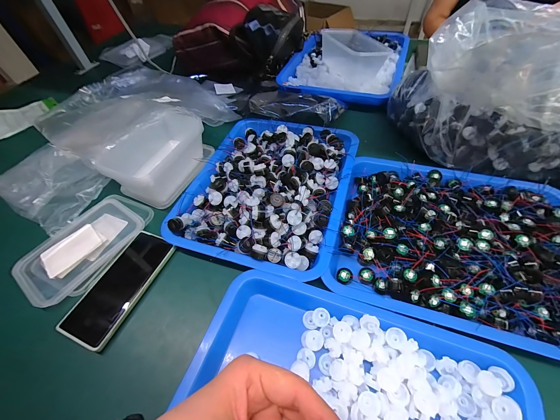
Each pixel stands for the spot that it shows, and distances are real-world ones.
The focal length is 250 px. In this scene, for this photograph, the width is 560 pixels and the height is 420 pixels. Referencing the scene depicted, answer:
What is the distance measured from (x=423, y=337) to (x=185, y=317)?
0.30m

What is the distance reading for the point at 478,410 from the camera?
0.797 ft

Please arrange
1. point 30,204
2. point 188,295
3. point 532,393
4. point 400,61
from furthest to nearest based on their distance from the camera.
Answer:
1. point 400,61
2. point 30,204
3. point 188,295
4. point 532,393

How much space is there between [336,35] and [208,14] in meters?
0.35

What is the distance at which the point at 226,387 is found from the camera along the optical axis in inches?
6.14

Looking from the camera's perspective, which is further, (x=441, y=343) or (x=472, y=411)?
(x=441, y=343)

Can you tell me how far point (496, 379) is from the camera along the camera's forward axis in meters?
0.25

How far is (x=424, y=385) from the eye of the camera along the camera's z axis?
0.829 ft

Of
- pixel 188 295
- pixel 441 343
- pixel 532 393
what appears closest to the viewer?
pixel 532 393

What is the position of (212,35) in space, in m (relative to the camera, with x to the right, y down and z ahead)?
(-0.182, -0.469, 0.677)

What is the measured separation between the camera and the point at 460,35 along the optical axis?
1.365 feet

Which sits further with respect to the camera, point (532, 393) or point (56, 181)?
point (56, 181)

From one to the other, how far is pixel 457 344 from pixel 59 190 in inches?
24.59

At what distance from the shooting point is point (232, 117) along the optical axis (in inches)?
22.40

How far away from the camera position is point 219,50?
2.280ft

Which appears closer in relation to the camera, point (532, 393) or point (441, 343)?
point (532, 393)

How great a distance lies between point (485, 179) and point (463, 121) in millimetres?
101

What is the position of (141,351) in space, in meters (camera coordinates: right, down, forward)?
(-0.174, 0.178, 0.317)

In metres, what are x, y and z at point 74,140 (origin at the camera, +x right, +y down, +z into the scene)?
(-0.373, -0.126, 0.456)

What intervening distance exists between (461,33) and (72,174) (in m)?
0.70

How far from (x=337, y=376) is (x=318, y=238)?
0.17 metres

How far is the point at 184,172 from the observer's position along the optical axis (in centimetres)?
45.2

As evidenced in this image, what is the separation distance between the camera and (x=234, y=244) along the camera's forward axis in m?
0.37
